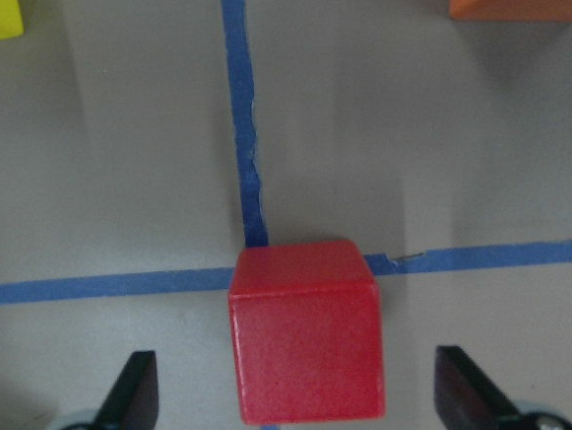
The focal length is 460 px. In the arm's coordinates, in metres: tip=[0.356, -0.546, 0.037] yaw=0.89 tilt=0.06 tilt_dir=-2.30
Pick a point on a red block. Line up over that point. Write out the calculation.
Red block: pixel (303, 301)
Where the gripper would land: (292, 358)
Error right in the image: about 0.005 m
Error up in the image: about 0.023 m
Image right, in the arm's axes = (cos(yaw), sin(yaw)) = (cos(0.89), sin(0.89)) = (0.629, 0.777)
Image up, in the arm's axes = (-sin(yaw), cos(yaw)) = (-0.777, 0.629)
Move = error right * image right + error up * image up = 0.005 * (0.629, 0.777) + 0.023 * (-0.777, 0.629) = (-0.015, 0.018) m
Goal = tip + move = (0.356, -0.546) + (-0.015, 0.018) = (0.341, -0.528) m
Distance to move = sqrt((-0.015)^2 + 0.018^2) = 0.023 m
Already lined up (within 0.02 m)? 0.023 >= 0.02, so no
